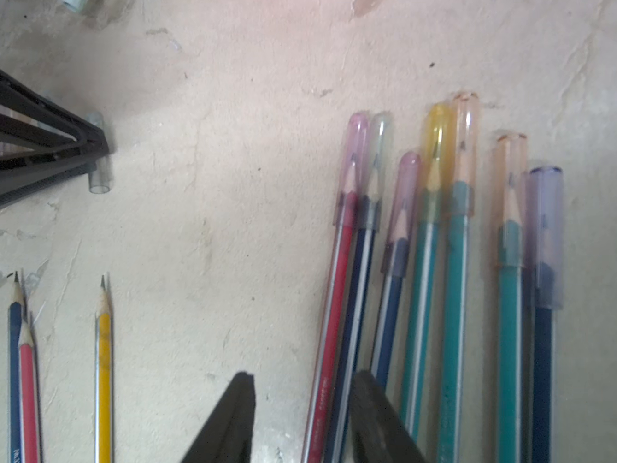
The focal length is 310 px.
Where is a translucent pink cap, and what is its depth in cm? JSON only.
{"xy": [545, 177], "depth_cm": 11.2}
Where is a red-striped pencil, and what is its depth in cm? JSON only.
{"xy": [29, 424], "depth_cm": 15.9}
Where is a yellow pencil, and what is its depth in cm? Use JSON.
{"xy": [103, 319], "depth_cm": 15.7}
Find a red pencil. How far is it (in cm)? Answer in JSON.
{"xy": [355, 140], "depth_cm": 13.8}
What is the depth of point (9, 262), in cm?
19.3
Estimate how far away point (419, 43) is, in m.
0.144
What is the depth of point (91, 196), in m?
0.183
